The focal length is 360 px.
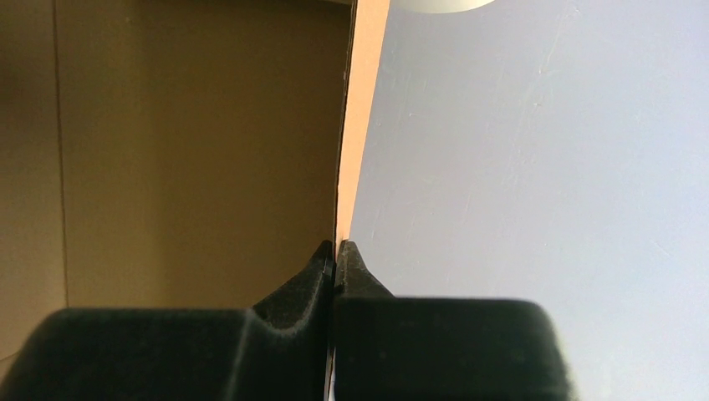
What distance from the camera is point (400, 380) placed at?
0.029 m

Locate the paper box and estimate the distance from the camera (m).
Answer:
(201, 150), 0.188 m

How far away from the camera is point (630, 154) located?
458 millimetres

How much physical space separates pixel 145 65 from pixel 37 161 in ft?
0.266

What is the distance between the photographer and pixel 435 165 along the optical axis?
0.534 metres

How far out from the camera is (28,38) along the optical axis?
7.10 inches

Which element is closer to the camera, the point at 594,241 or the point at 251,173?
the point at 251,173

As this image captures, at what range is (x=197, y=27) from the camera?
17.7 centimetres

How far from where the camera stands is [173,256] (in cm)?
20.0

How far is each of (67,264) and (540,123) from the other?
51.2 centimetres

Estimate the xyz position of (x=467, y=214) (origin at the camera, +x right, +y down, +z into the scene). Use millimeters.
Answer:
(168, 15, 541)

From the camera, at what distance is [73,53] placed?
0.186 m

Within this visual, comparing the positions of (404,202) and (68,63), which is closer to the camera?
(68,63)

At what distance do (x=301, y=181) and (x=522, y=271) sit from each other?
469mm

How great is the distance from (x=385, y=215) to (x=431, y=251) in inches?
3.67

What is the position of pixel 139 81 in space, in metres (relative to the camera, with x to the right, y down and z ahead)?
(-0.112, -0.064, 0.186)

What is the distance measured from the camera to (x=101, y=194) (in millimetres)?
202

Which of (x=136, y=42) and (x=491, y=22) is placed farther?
(x=491, y=22)
